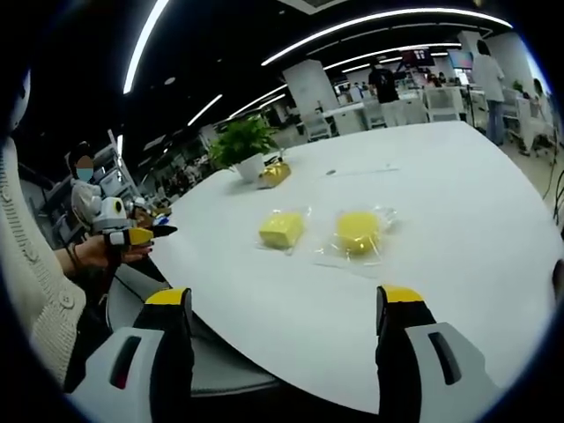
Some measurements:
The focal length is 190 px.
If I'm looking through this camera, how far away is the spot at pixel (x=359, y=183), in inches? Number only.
20.1
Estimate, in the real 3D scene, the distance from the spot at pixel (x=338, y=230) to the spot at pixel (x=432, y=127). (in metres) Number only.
0.898
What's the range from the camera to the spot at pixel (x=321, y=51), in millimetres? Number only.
4150
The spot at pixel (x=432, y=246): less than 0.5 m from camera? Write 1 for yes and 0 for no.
1
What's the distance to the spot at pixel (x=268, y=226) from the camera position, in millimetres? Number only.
430
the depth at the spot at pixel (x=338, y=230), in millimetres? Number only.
324
